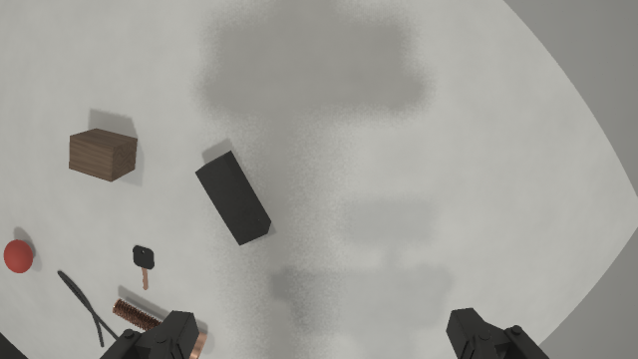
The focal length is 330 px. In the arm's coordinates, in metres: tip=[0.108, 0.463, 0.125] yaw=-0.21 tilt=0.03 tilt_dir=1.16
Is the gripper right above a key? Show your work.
Key: at (144, 261)
Spot straight below the gripper: (320, 197)
Offset right in the picture ≈ -0.181 m
Offset up in the picture ≈ -0.068 m
Picture right, in the arm's axes = (cos(yaw), sin(yaw)) = (cos(-0.21), sin(-0.21)) = (0.978, -0.208)
Picture up, in the arm's axes = (-sin(yaw), cos(yaw)) = (0.208, 0.978)
Move = offset right * picture right + offset up * picture up = -0.181 * (0.978, -0.208) + (-0.068) * (0.208, 0.978) = (-0.191, -0.029) m
Goal = tip + move = (0.108, 0.463) + (-0.191, -0.029) = (-0.083, 0.434) m
Length of the move = sqrt((-0.191)^2 + (-0.029)^2) = 0.193 m
Lined up (within 0.02 m)? 0.193 >= 0.02, so no
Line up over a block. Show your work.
Block: at (234, 198)
Spot straight below the gripper: (320, 197)
Offset right in the picture ≈ -0.067 m
Offset up in the picture ≈ 0.008 m
Picture right, in the arm's axes = (cos(yaw), sin(yaw)) = (cos(-0.21), sin(-0.21)) = (0.978, -0.208)
Picture up, in the arm's axes = (-sin(yaw), cos(yaw)) = (0.208, 0.978)
Move = offset right * picture right + offset up * picture up = -0.067 * (0.978, -0.208) + 0.008 * (0.208, 0.978) = (-0.064, 0.022) m
Goal = tip + move = (0.108, 0.463) + (-0.064, 0.022) = (0.044, 0.485) m
Length of the move = sqrt((-0.064)^2 + 0.022^2) = 0.068 m
Already lined up (within 0.02 m)? 0.068 >= 0.02, so no
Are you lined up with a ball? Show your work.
Ball: at (18, 256)
Spot straight below the gripper: (320, 197)
Offset right in the picture ≈ -0.361 m
Offset up in the picture ≈ -0.065 m
Picture right, in the arm's axes = (cos(yaw), sin(yaw)) = (cos(-0.21), sin(-0.21)) = (0.978, -0.208)
Picture up, in the arm's axes = (-sin(yaw), cos(yaw)) = (0.208, 0.978)
Move = offset right * picture right + offset up * picture up = -0.361 * (0.978, -0.208) + (-0.065) * (0.208, 0.978) = (-0.367, 0.012) m
Goal = tip + move = (0.108, 0.463) + (-0.367, 0.012) = (-0.259, 0.475) m
Length of the move = sqrt((-0.367)^2 + 0.012^2) = 0.367 m
Lined up (within 0.02 m)? 0.367 >= 0.02, so no
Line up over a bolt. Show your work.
Bolt: at (151, 322)
Spot straight below the gripper: (320, 197)
Offset right in the picture ≈ -0.182 m
Offset up in the picture ≈ -0.134 m
Picture right, in the arm's axes = (cos(yaw), sin(yaw)) = (cos(-0.21), sin(-0.21)) = (0.978, -0.208)
Picture up, in the arm's axes = (-sin(yaw), cos(yaw)) = (0.208, 0.978)
Move = offset right * picture right + offset up * picture up = -0.182 * (0.978, -0.208) + (-0.134) * (0.208, 0.978) = (-0.206, -0.093) m
Goal = tip + move = (0.108, 0.463) + (-0.206, -0.093) = (-0.098, 0.370) m
Length of the move = sqrt((-0.206)^2 + (-0.093)^2) = 0.226 m
Already lined up (within 0.02 m)? 0.226 >= 0.02, so no
